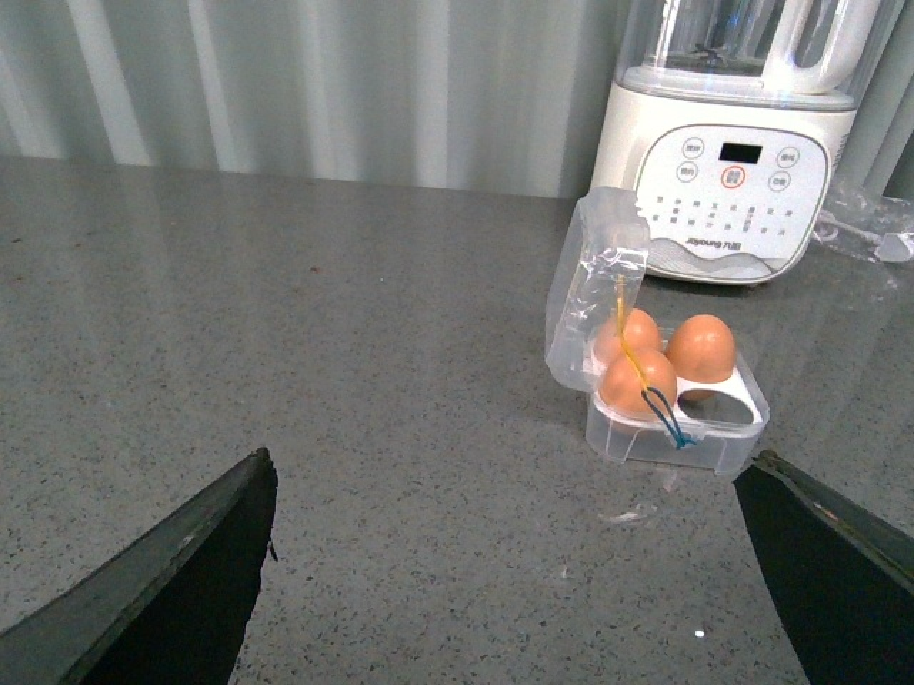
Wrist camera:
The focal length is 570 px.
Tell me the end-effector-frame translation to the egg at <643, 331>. right: 0.104 meters, then down: 0.092 meters, then forward: 0.226 meters
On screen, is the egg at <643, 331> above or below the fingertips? above
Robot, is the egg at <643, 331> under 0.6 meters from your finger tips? yes
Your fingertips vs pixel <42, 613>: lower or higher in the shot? higher
